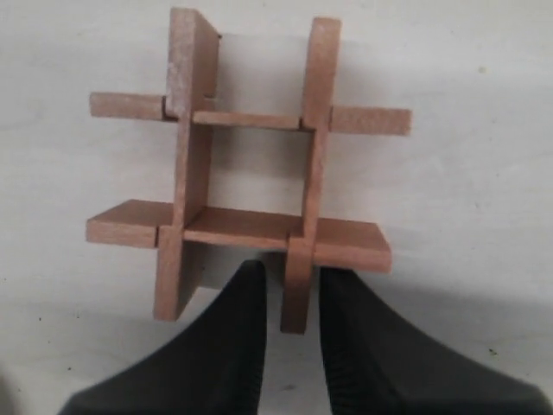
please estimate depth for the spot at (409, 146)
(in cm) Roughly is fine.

12

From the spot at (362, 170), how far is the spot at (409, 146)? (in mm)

15

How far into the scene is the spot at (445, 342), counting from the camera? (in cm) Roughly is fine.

13

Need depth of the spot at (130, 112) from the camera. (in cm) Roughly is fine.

10

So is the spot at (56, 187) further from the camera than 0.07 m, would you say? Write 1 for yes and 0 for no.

1

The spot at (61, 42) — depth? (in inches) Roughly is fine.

5

